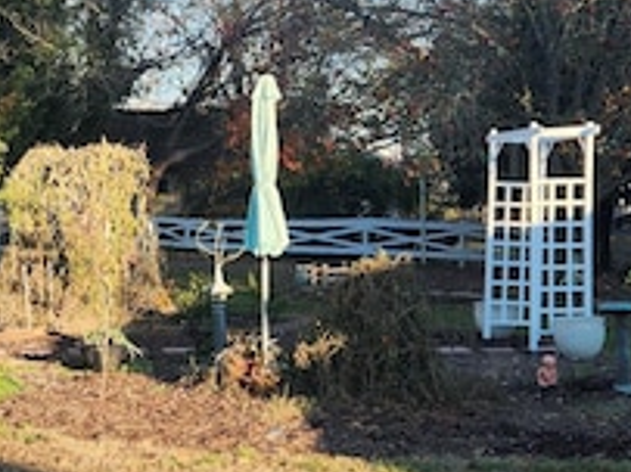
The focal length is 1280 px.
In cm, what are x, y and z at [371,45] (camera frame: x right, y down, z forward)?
(79, -280, 1900)

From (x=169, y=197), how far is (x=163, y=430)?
2622 cm

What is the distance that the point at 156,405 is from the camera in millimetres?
9189

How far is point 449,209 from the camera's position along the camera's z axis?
4063cm

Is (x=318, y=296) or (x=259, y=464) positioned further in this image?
(x=318, y=296)

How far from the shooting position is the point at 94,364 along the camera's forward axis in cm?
1105

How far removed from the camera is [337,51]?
1997cm

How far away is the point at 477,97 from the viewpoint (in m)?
18.3

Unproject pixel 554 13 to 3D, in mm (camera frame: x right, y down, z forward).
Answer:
(3118, -2949, 17524)

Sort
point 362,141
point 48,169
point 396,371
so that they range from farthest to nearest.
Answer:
1. point 362,141
2. point 48,169
3. point 396,371

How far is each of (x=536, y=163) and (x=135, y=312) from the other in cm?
520

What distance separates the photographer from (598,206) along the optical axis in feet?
73.2

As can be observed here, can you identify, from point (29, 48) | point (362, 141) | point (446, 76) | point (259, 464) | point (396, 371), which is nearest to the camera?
point (259, 464)

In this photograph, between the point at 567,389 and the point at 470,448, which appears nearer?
the point at 470,448

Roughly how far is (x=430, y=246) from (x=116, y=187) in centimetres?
1374

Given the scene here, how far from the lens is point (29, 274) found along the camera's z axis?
14551 mm

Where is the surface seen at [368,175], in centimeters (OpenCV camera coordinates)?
(134, -162, 3454)

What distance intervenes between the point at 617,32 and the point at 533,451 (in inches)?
416

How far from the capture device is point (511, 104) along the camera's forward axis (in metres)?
18.9

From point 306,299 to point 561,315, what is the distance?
605 centimetres

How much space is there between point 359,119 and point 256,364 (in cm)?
1196

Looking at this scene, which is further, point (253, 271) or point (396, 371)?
point (253, 271)

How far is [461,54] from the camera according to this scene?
59.5ft
